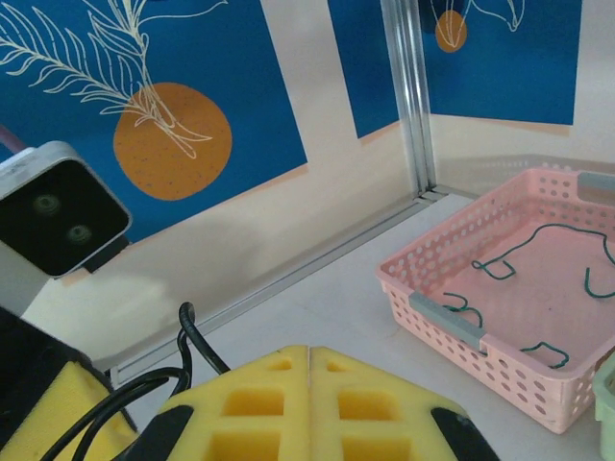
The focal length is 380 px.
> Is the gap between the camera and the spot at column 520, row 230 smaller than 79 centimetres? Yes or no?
Yes
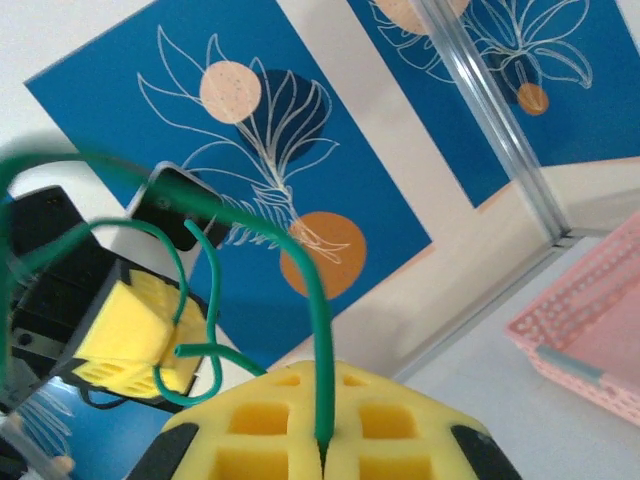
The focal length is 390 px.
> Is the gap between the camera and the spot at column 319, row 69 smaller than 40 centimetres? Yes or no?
No
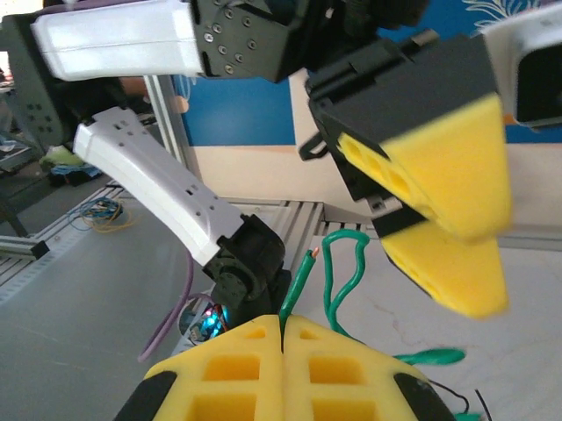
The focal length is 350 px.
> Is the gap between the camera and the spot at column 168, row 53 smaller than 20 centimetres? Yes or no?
No
